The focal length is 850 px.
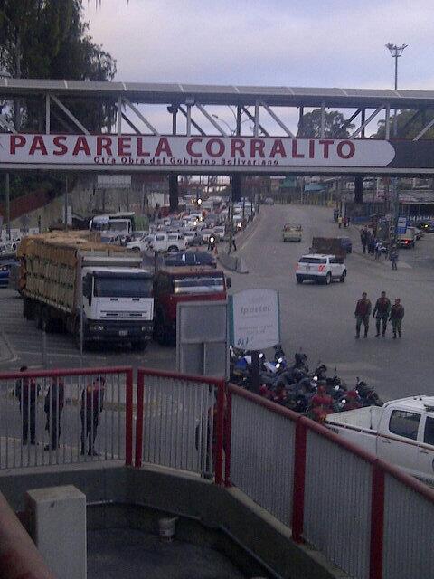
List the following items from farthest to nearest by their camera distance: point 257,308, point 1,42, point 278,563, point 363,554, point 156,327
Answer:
point 156,327, point 1,42, point 257,308, point 278,563, point 363,554

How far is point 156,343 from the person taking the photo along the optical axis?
92.8 ft

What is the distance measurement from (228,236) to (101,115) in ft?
145

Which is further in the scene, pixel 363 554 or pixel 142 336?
pixel 142 336

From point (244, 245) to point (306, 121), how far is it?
86.6 feet

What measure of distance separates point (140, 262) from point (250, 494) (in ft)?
67.7

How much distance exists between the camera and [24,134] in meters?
21.4

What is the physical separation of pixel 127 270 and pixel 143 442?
18136mm

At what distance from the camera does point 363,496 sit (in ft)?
19.6

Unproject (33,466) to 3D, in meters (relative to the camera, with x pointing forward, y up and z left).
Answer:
(8.36, -1.73, 1.81)

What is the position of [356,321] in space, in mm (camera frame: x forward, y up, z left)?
(30047, -1132, -4927)

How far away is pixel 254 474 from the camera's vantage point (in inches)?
304

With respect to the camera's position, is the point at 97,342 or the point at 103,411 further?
the point at 97,342

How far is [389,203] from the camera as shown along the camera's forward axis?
69000 millimetres

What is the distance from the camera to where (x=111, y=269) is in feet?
87.8

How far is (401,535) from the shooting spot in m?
5.54

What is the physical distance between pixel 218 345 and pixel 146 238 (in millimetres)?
55742

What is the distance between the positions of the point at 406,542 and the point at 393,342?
23.0 metres

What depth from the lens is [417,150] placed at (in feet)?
75.6

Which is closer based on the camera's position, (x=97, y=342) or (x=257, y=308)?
(x=257, y=308)

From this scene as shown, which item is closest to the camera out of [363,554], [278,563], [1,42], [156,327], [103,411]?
[363,554]

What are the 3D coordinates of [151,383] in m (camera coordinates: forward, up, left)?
(8.55, -0.94, 0.66)

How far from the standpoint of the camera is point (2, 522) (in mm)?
2432
